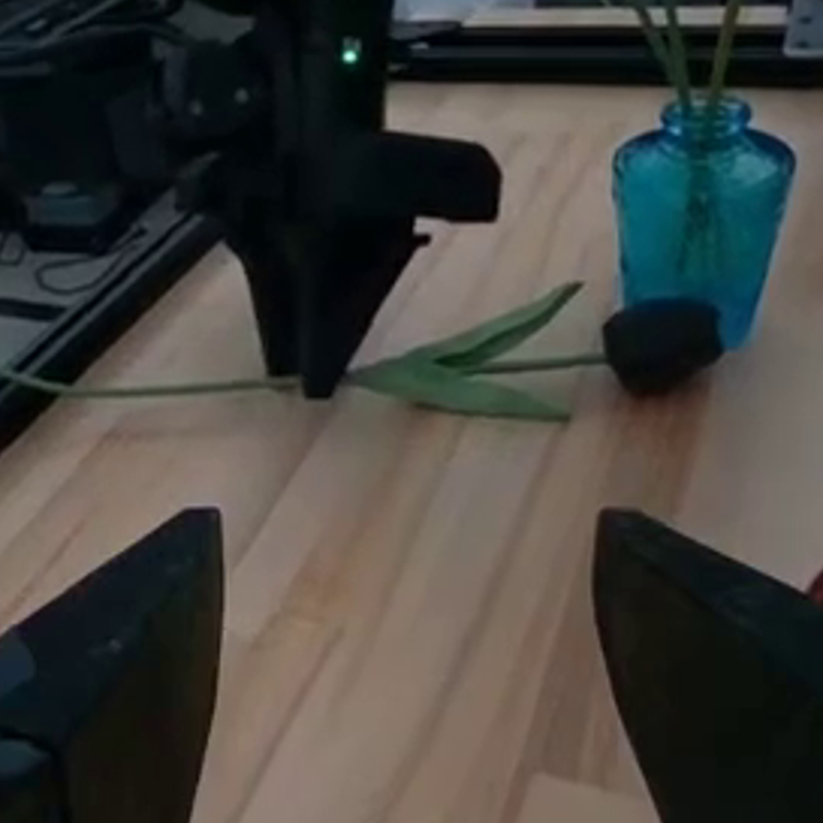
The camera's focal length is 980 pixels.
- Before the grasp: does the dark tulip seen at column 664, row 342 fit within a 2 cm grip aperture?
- No.
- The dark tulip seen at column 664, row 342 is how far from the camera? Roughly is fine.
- Depth: 15 in.
